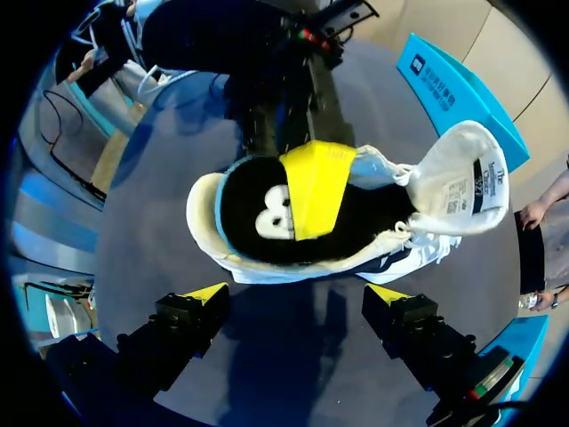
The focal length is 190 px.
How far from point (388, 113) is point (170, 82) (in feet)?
1.706

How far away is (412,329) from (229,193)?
4.56 inches

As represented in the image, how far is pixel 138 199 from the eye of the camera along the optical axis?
0.205m

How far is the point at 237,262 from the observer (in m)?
0.105

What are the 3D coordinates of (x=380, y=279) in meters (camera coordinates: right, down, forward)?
(0.089, 0.065, 0.180)

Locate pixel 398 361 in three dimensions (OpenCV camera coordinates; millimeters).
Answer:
(132, 185, 162)

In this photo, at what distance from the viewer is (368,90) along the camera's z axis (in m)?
0.301

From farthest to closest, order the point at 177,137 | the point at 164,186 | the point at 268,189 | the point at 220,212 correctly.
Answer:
the point at 177,137, the point at 164,186, the point at 268,189, the point at 220,212

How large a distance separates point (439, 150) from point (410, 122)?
0.897 ft

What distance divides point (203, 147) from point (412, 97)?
463 millimetres

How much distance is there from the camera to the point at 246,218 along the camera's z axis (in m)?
0.114

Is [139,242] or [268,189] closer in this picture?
[268,189]

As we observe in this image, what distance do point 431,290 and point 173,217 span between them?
355 millimetres

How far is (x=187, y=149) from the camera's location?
0.234 m

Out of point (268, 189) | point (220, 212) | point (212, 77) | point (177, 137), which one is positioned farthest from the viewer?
point (212, 77)

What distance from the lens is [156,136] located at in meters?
0.241

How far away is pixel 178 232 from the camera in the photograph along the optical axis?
19.7cm

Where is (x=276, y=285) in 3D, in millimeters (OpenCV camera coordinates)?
(-22, 70, 189)

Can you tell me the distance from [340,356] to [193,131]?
376 millimetres

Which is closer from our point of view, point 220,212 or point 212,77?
point 220,212

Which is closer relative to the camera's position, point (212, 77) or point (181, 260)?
point (181, 260)

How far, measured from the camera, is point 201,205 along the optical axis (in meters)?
0.088

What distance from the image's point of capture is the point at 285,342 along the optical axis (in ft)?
0.557
